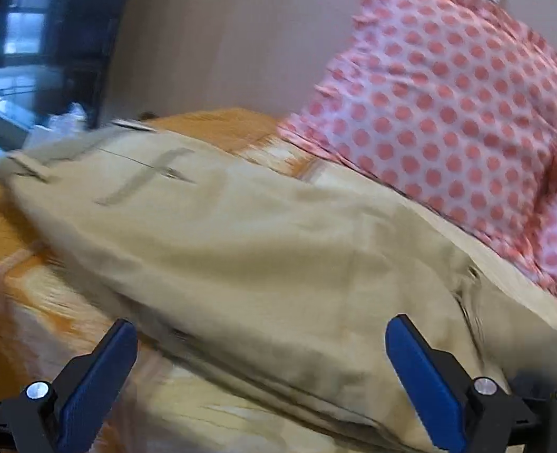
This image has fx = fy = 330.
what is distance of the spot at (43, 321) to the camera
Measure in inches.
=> 4.9 inches
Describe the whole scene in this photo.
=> A beige cloth lies spread over a surface covered with a yellowish patterned fabric, in what looks like a bedroom. Behind it on the right is a pale pink item with reddish-pink dots, against a plain greyish wall. Two blue-padded gripper fingers reach in from the bottom of the view.
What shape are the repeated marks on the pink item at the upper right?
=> They are roughly round, like dots.
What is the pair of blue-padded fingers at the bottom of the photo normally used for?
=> They are used for gripping and picking up objects.
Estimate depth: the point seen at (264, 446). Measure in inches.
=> 4.6 inches
